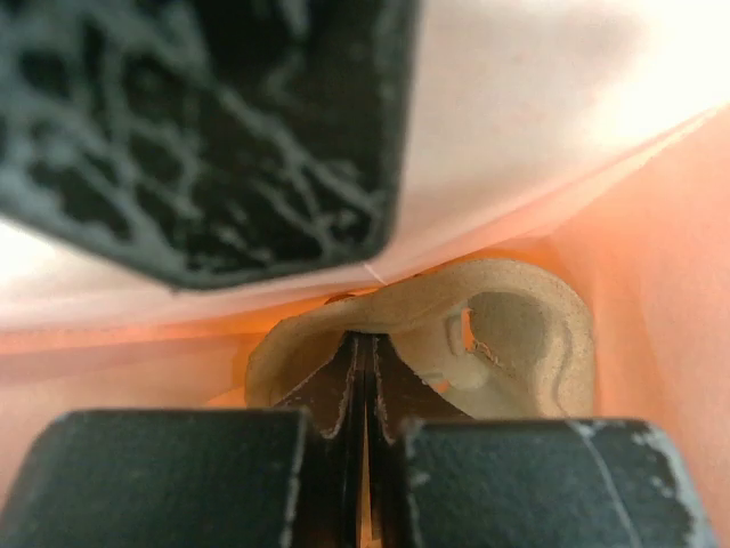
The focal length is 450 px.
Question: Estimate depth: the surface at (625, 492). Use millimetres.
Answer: about 30 mm

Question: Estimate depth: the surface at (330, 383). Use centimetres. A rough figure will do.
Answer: about 9 cm

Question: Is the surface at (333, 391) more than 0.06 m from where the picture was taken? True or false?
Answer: true

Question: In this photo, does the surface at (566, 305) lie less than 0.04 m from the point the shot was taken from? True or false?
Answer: false

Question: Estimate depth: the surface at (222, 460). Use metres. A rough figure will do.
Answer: about 0.03 m

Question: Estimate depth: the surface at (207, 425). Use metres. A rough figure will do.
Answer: about 0.03 m

